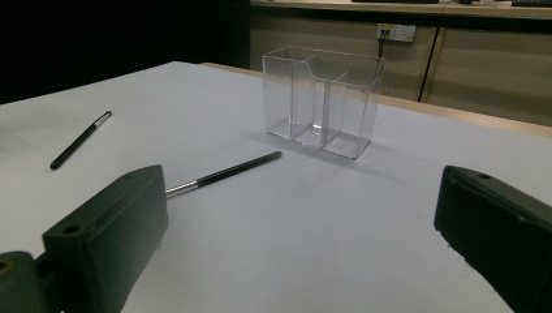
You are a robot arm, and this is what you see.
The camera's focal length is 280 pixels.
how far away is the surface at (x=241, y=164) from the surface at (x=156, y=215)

22.3 centimeters.

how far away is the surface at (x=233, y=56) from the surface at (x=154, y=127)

110.1 centimeters.

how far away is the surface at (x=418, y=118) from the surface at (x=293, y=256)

30.7 centimeters.

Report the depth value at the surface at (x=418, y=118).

40.9 centimeters.

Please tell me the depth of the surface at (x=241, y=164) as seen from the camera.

30.4 centimeters.

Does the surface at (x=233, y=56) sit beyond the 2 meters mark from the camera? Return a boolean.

False

